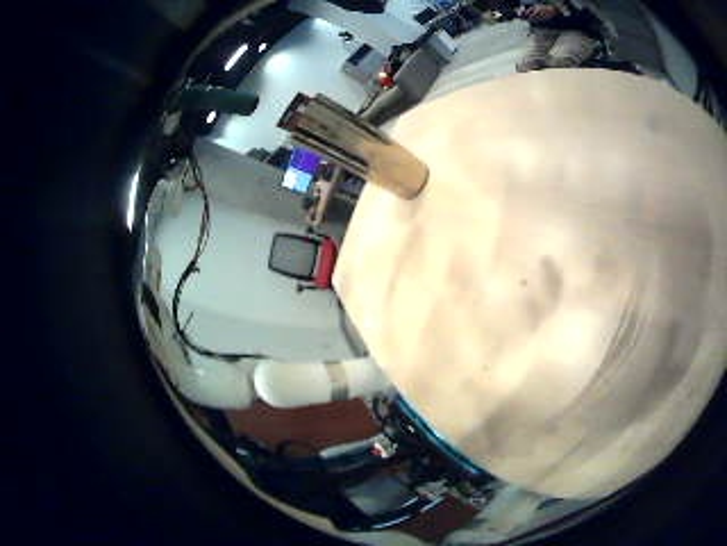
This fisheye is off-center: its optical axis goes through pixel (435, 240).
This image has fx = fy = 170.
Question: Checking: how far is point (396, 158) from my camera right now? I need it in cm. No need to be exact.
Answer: about 30 centimeters

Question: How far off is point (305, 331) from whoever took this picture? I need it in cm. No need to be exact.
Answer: about 138 centimeters

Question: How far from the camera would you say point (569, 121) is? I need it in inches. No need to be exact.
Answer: about 8 inches

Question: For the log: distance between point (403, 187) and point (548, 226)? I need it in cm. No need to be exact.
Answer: about 28 centimeters

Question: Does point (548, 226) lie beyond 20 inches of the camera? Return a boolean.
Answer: false

